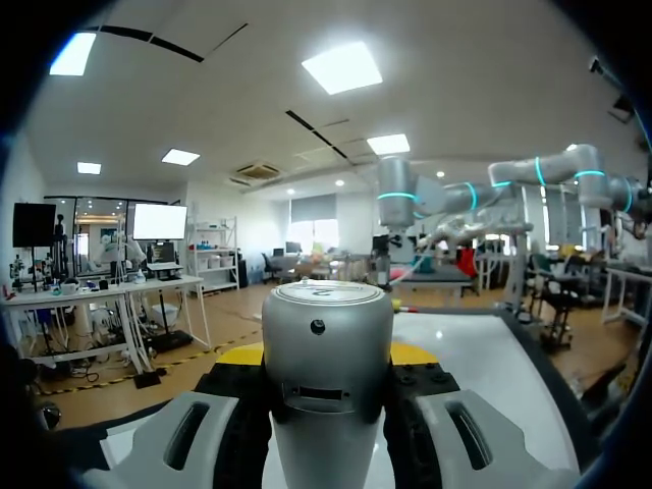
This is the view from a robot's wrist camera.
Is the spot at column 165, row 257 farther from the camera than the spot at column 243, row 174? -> no
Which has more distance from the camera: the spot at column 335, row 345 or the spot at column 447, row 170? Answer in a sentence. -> It's the spot at column 447, row 170.
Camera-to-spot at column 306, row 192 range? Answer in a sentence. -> The spot at column 306, row 192 sits about 544 cm away.
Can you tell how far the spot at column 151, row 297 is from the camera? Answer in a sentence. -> I'd estimate 304 cm.
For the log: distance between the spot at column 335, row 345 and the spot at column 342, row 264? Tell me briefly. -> Straight line: 285 cm.
